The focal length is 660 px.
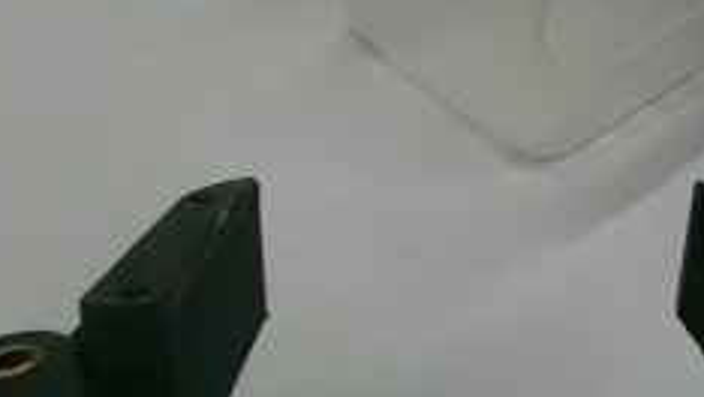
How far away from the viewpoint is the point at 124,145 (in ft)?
0.819

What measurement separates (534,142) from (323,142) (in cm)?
7.9

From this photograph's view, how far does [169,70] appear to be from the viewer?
11.08 inches

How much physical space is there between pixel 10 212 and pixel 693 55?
27.1cm

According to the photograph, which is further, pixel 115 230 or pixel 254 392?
pixel 115 230

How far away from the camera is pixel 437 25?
240 millimetres

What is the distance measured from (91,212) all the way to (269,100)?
3.18 inches

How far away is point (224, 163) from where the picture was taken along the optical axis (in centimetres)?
24.4

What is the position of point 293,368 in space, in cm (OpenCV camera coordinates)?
(-1.6, 4.8, 18.8)

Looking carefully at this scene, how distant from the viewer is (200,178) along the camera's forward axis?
0.238 meters

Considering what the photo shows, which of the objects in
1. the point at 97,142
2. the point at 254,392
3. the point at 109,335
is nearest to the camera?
the point at 109,335

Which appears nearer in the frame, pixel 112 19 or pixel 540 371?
pixel 540 371

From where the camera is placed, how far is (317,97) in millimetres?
271

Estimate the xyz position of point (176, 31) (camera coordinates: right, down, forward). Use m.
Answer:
(-0.079, -0.075, 0.301)

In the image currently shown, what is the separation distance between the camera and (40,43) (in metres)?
0.293

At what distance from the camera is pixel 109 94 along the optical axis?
269mm

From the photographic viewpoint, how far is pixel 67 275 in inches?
8.27

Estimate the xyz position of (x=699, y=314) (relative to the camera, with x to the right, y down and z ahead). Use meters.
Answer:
(0.052, 0.017, 0.093)

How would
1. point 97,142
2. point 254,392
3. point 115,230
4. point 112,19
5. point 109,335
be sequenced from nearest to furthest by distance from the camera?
point 109,335 < point 254,392 < point 115,230 < point 97,142 < point 112,19

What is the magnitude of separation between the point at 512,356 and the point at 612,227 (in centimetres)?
6.7

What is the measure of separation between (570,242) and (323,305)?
88 mm

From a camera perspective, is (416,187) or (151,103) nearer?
(416,187)

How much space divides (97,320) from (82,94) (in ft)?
0.745
